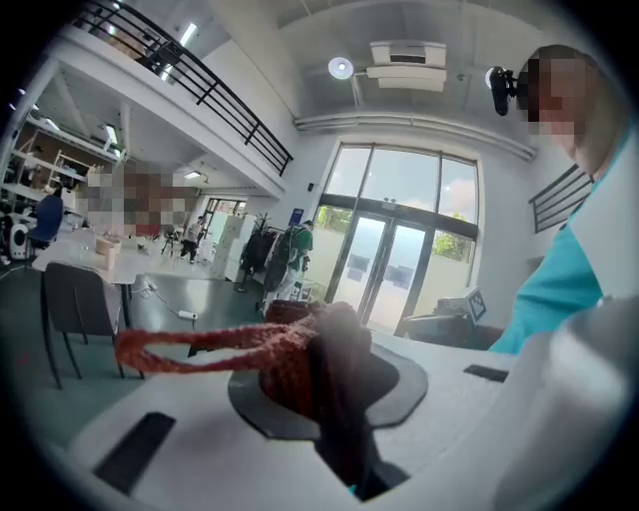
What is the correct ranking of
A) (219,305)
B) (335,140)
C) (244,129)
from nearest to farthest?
(219,305) < (244,129) < (335,140)

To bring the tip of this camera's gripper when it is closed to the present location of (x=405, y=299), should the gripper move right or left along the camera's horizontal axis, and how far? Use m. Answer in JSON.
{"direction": "right", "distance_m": 1.608}

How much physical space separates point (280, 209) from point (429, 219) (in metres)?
3.482

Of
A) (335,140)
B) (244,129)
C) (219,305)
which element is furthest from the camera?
(335,140)

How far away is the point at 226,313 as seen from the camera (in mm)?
1874

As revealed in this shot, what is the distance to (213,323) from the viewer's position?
4.999 ft

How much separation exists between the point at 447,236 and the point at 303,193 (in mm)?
3364

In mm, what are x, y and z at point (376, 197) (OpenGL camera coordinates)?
(1247, 1271, -3150)

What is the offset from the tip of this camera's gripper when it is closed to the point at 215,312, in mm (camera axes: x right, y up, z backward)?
(-1496, -782, -1661)

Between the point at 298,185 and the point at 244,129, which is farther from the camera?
the point at 298,185

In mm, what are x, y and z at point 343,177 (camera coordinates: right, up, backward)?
(575, 1950, -3566)

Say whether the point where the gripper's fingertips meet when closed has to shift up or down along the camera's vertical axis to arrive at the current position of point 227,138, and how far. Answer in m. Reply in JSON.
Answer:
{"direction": "up", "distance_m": 2.136}

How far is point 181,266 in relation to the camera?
10.390 feet

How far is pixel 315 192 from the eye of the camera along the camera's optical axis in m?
3.427

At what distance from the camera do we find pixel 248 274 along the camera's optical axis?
2909 mm

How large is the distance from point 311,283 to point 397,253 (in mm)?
1803

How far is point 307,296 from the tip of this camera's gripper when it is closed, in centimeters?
251.5

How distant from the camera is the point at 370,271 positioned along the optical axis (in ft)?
9.724

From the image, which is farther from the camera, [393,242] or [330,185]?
[330,185]

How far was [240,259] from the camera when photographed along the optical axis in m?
3.289

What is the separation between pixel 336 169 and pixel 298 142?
5.544ft

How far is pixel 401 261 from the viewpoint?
108.08 inches

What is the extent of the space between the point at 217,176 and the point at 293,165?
2429mm

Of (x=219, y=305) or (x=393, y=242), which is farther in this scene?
(x=393, y=242)

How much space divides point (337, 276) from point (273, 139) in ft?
12.221

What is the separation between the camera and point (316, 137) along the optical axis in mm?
3773

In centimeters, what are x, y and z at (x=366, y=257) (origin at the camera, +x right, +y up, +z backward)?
(94.5, -9.4, -304.0)
